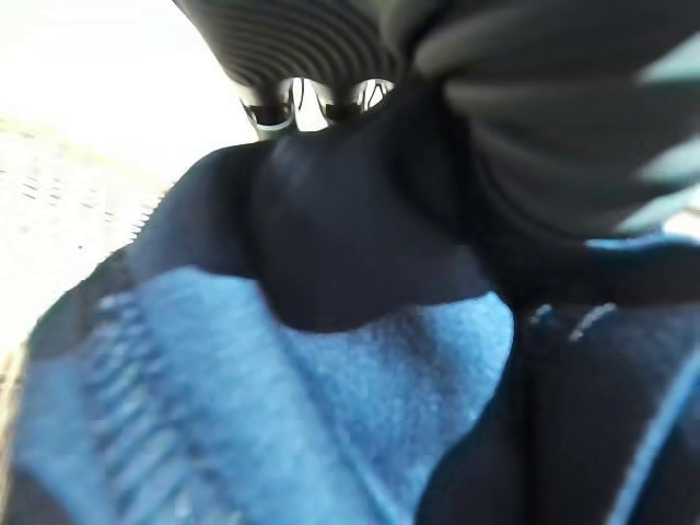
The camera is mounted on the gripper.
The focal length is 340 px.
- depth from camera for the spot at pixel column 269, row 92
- 89 millimetres
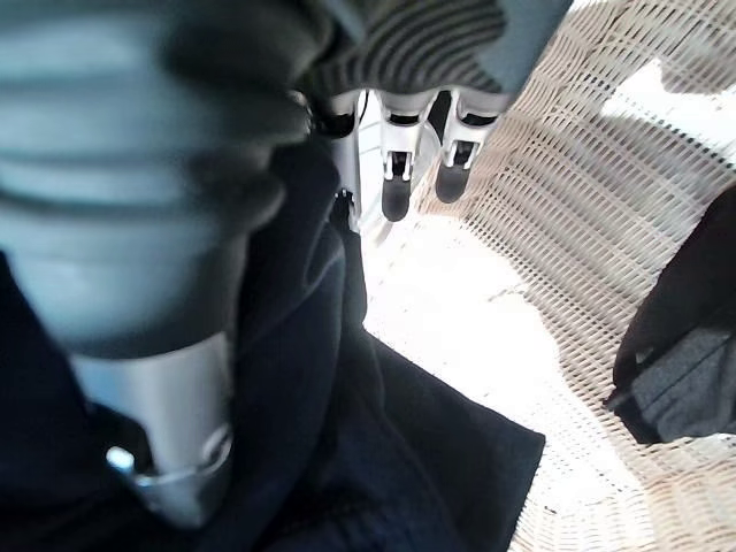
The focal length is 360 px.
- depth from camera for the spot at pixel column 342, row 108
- 98 millimetres
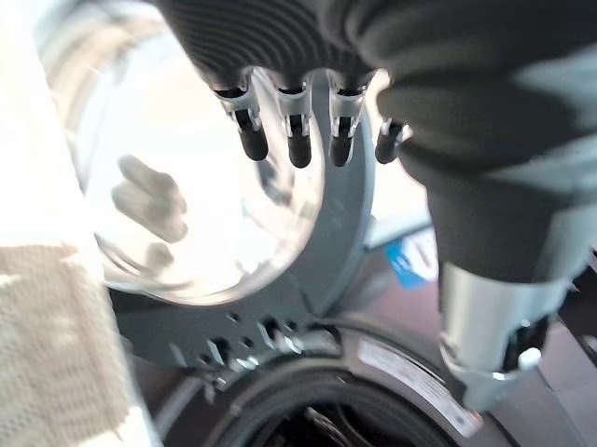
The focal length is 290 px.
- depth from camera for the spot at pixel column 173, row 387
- 348 millimetres
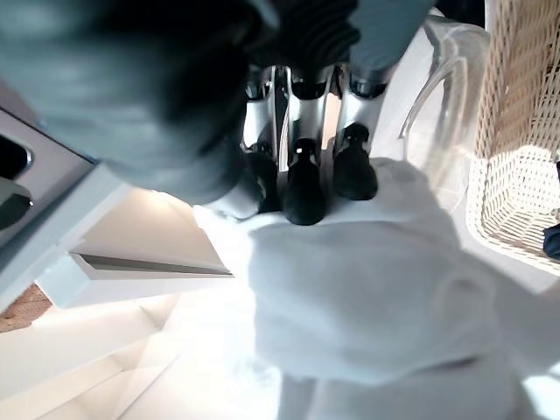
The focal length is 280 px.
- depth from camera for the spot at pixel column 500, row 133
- 304 millimetres
